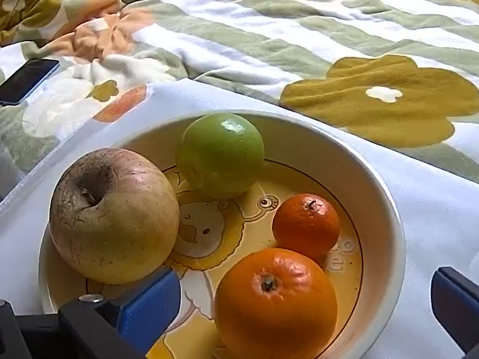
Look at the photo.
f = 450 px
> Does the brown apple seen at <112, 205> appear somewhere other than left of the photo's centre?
no
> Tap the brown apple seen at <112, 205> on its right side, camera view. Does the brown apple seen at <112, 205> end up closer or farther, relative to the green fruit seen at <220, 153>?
farther
